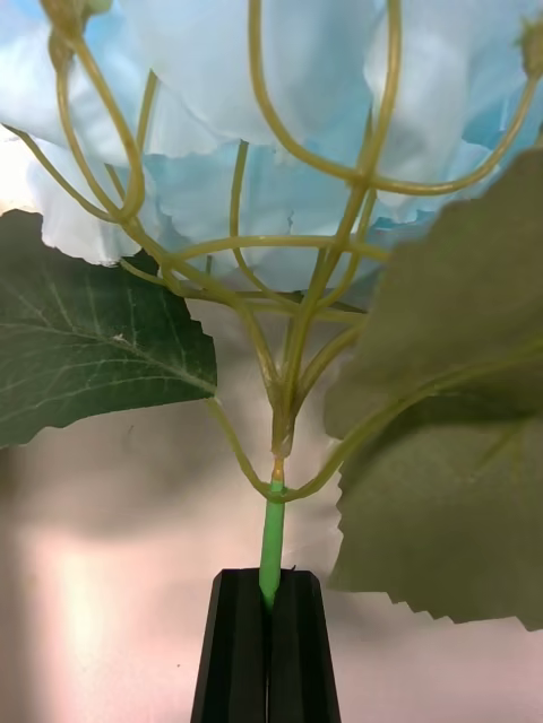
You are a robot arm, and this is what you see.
depth reading for the spot at pixel (x=441, y=705) (cm): 10.9
sensor-to-spot at pixel (x=66, y=549) distance (cm): 11.9
real distance the spot at pixel (x=63, y=539) to the spot at pixel (x=300, y=462) (cm): 6.7
depth to the spot at pixel (x=300, y=462) (cm): 11.8
the spot at pixel (x=377, y=681) distance to camera (cm): 11.0
sensor-to-spot at pixel (x=199, y=437) distance (cm): 12.0
